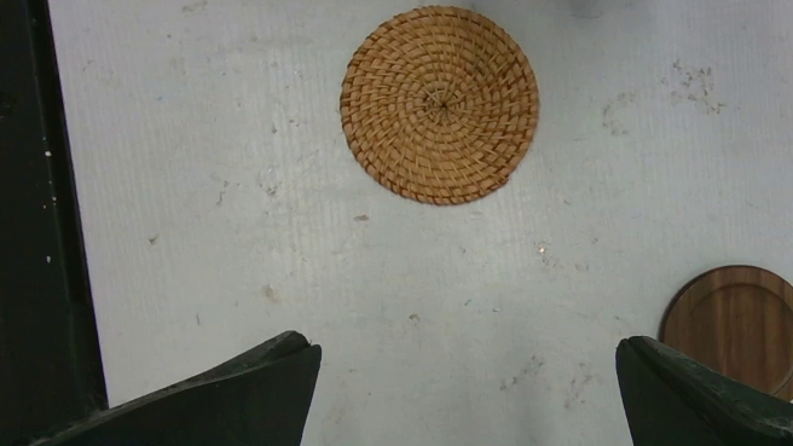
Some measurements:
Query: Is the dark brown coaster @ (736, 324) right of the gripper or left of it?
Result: right
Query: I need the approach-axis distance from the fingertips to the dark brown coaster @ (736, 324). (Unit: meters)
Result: 0.090 m
